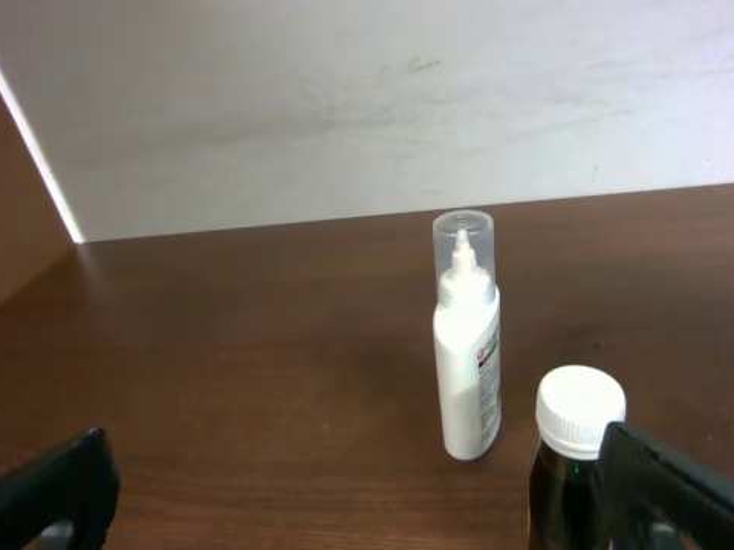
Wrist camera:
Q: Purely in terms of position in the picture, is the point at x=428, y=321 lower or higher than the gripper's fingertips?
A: higher
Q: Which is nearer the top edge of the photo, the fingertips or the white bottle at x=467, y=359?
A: the white bottle at x=467, y=359
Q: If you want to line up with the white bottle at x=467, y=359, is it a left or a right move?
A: right
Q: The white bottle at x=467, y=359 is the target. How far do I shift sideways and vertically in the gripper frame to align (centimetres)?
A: 5.5 cm to the right; 7.7 cm down
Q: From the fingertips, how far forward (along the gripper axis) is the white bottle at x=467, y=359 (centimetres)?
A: 13.7 cm
